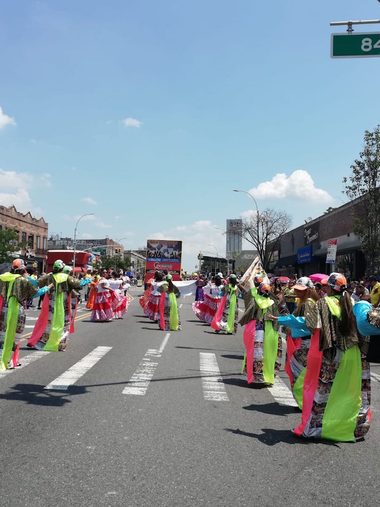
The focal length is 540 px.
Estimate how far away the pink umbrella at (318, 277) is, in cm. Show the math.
Endpoints: (308, 276), (328, 276)
Physical size ≈ 28.2 cm
Apparent size = 328 − 308 = 20 px
Depth = focal length × physical size ÷ apparent size = 540 × 28.2 ÷ 20 = 761.4 cm
